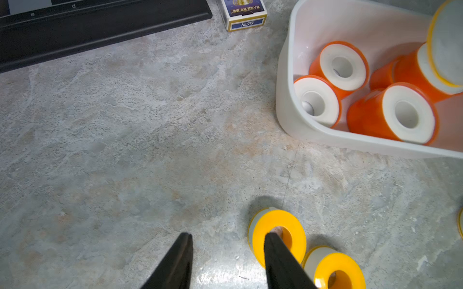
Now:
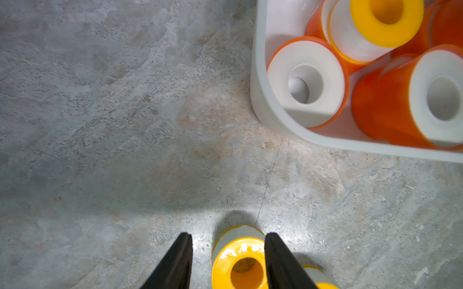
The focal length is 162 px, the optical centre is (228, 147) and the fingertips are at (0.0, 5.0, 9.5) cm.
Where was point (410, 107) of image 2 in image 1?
[385, 119]
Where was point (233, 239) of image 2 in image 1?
[265, 218]
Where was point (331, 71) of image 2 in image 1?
[329, 96]
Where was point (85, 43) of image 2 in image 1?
[165, 74]
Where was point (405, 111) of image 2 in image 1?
[382, 122]
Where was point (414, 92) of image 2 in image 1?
[386, 110]
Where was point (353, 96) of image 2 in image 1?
[346, 114]
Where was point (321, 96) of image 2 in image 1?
[324, 112]
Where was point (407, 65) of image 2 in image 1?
[379, 94]
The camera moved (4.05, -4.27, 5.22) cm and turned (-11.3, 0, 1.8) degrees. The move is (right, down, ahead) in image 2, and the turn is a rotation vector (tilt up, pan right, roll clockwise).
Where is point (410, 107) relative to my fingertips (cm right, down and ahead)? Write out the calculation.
Match in image 1: (385, 119)
Lens distortion: small
Without the rotation = (385, 119) rotated by (11.3, 0, -1.8) degrees = (393, 79)
Disparity in y = 79 - 107 = -28 px
Pixels from centre = 79 - 147 = -68 px
Depth = (focal length * move down - pixels from centre * move ahead) / disparity = (162 * (-4.27) - (-68) * 5.22) / (-28) = (-691.74 - (-354.96)) / (-28) = -336.78 / (-28) = 12.0 cm
Right of the camera: about 13.5 cm
Down from the camera: about -2.8 cm
From the fingertips = (right, down, depth) - fingertips = (13.5, -2.8, 12.0) - (0.0, 5.0, 9.5) = (13.5, -7.8, 2.5) cm
Between the fingers? no
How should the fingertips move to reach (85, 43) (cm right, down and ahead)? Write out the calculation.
Match in image 1: (165, 74)
Lens distortion: small
Without the rotation = (165, 74) rotated by (11.3, 0, -1.8) degrees = (154, 34)
Disparity in x = 154 - 85 = 69 px
Pixels from centre = 154 - 228 = -74 px
Depth = (focal length * move right - pixels from centre * move ahead) / disparity = (162 * 4.05 - (-74) * 5.22) / 69 = (656.1 - (-386.28)) / 69 = 1042.38 / 69 = 15.1 cm
Right of the camera: about -13.4 cm
Down from the camera: about -9.1 cm
From the fingertips = (right, down, depth) - fingertips = (-13.4, -9.1, 15.1) - (0.0, 5.0, 9.5) = (-13.4, -14.1, 5.6) cm
Between the fingers? no
